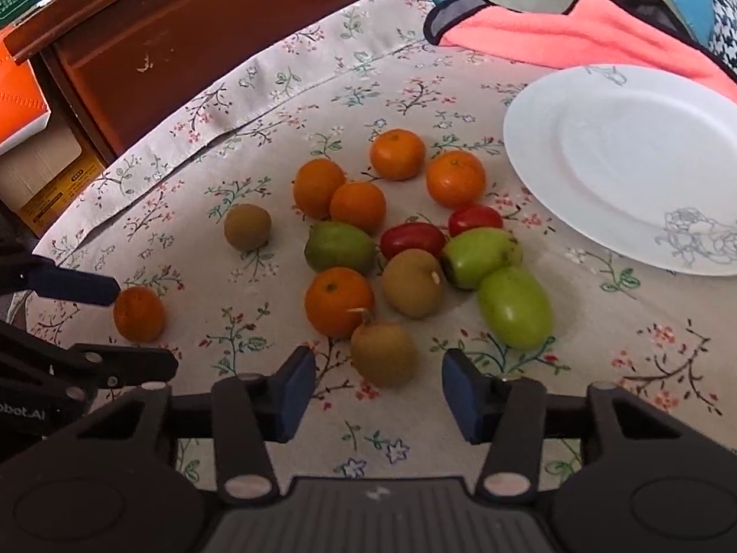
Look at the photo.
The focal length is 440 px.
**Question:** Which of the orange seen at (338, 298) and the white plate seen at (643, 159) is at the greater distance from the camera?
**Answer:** the white plate

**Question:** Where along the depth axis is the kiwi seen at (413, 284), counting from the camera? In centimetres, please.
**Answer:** 18.8cm

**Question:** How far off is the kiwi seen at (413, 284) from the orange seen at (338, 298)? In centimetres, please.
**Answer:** 3.3cm

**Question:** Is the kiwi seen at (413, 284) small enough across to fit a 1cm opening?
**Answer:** no

